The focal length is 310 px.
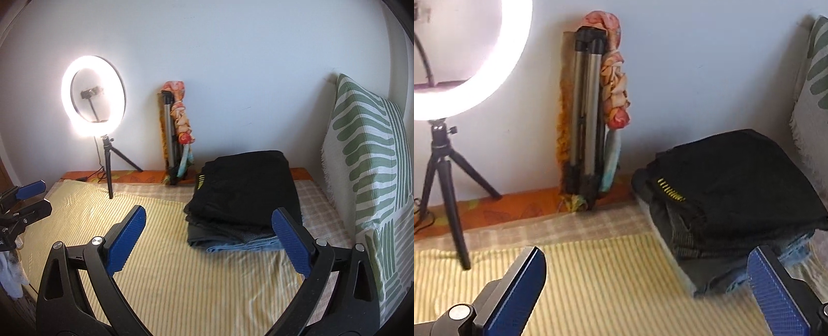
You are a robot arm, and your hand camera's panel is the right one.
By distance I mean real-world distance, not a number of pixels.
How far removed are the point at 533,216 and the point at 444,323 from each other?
1.477 ft

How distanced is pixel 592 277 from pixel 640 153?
0.976 feet

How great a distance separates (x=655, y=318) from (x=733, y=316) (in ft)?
0.355

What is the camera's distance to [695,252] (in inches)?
15.01

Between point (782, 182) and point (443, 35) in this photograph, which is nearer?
point (443, 35)

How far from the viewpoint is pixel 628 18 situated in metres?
0.455

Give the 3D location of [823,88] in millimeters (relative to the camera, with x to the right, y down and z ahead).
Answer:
(484, -194, 594)

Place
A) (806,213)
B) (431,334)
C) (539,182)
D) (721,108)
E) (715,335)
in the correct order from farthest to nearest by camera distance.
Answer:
(721,108) → (539,182) → (806,213) → (715,335) → (431,334)

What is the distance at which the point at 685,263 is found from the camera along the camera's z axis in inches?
15.31

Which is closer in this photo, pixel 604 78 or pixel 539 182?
pixel 604 78

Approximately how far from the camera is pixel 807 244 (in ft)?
1.513

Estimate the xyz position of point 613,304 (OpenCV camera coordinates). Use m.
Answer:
(-0.012, 0.177, 0.366)

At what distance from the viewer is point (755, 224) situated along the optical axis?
1.166 ft

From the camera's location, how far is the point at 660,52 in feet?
1.687

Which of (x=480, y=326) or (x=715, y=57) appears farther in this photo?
(x=715, y=57)

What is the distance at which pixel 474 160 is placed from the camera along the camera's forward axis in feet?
1.577

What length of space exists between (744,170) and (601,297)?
0.938 feet

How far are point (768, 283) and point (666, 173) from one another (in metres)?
0.397

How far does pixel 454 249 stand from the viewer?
0.403 m

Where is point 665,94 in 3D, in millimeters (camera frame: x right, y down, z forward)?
(85, -141, 571)

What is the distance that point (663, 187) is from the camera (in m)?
0.463

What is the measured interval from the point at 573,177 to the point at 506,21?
0.288 metres

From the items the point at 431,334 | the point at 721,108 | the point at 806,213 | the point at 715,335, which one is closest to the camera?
the point at 431,334
